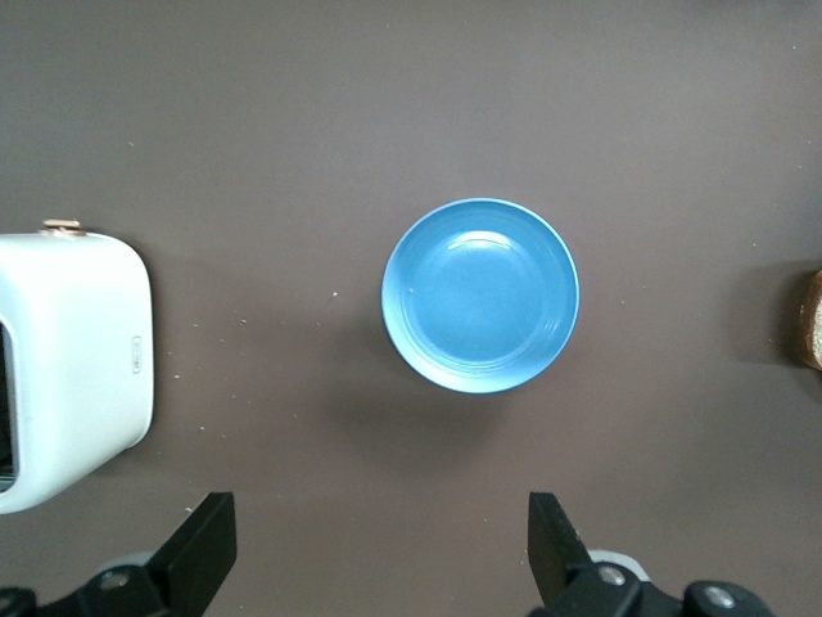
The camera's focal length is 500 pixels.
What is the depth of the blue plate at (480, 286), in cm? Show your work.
Real size ≈ 19.8 cm
Edges: (411, 365), (550, 226)
Size in pixels = √((550 - 411)² + (365 - 226)²) = 197 px
Distance = focal length · real size / size in pixels = 500 · 19.8 / 197 = 50.3 cm
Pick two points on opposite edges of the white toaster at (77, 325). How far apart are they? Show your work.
Real size ≈ 24.4 cm
Edges: (77, 223), (77, 480)
Size in pixels = 480 - 223 = 257 px
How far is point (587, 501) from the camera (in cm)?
56.1
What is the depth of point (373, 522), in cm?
56.9
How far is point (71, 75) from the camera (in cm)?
49.7
